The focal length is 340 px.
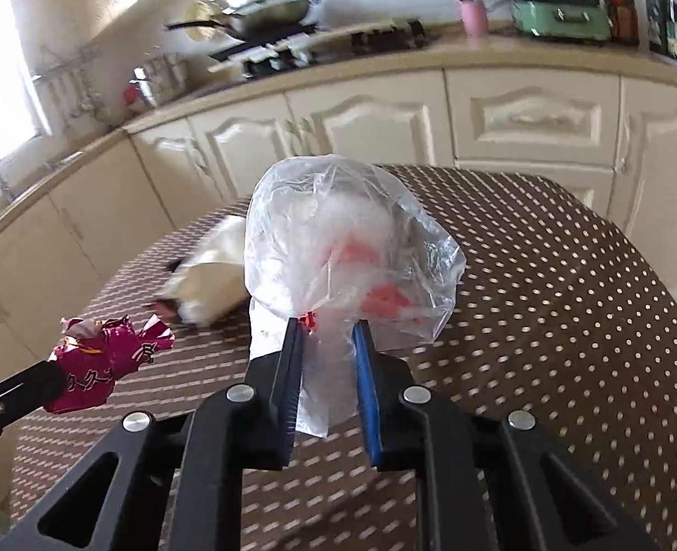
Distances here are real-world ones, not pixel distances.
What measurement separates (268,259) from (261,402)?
0.062 meters

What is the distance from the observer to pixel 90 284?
107.9 cm

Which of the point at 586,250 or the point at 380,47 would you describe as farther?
the point at 380,47

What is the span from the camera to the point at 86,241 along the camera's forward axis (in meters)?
1.040

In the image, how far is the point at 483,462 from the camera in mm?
70

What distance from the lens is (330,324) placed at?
11.8 centimetres

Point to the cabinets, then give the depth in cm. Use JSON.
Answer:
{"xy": [521, 121], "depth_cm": 61.5}

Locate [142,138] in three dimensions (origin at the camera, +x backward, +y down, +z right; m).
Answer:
(-1.121, -0.531, -0.779)

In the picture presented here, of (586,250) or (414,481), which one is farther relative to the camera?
(586,250)

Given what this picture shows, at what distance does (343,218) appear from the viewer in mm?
125

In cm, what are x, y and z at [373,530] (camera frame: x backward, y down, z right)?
(-12.7, 12.0, 1.7)

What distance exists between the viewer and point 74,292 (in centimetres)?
101.3

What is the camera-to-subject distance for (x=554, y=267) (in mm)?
215

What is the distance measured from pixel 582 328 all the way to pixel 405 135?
0.689 metres

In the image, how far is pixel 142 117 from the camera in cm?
113.9

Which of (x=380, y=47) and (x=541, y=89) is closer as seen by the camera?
(x=541, y=89)

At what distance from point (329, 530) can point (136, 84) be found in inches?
71.61

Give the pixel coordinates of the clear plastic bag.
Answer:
(354, 255)

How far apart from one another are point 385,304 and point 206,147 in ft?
3.626
